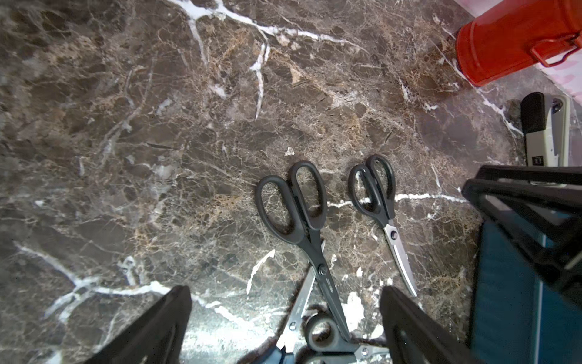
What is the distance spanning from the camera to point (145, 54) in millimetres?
165

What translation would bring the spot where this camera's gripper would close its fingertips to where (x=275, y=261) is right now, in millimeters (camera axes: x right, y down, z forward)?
(-9, 20, 98)

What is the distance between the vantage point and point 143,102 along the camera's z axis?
16.2 centimetres

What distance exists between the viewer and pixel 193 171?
0.565 ft

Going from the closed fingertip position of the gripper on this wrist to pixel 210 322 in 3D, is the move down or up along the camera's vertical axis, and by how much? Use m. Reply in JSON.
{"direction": "down", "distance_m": 0.060}

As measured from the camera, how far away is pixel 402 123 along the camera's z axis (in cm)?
25.8

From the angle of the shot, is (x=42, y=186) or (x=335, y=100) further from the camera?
(x=335, y=100)

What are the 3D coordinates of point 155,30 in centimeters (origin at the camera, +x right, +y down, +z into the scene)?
(-10.6, -11.7, 16.8)

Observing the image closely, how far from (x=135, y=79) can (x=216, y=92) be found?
6.1cm

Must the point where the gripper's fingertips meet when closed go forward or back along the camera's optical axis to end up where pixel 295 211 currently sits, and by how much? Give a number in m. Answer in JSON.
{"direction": "forward", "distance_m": 0.098}

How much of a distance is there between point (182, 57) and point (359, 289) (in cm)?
27.4

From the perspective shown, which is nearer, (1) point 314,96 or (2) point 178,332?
(2) point 178,332

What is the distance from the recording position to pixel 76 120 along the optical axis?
0.15m

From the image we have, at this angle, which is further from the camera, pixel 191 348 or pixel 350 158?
pixel 350 158

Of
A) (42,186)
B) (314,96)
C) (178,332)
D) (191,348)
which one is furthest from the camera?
(314,96)

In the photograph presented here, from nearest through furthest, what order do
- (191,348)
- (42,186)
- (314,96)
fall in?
(42,186), (191,348), (314,96)

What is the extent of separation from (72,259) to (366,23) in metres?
0.35

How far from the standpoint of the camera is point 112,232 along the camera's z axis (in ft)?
0.49

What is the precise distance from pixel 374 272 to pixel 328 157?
13.4 centimetres

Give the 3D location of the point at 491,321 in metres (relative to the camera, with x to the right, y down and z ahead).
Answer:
(0.261, 0.165, 0.256)

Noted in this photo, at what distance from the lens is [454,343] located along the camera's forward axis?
0.213 feet

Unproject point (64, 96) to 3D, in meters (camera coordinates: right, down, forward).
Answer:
(-0.158, -0.058, 0.146)

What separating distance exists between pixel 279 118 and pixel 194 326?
186 millimetres

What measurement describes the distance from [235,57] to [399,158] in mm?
215

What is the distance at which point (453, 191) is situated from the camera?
28.4 cm

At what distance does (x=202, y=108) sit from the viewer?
17.7 cm

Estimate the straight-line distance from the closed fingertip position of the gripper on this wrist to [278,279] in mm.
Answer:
105
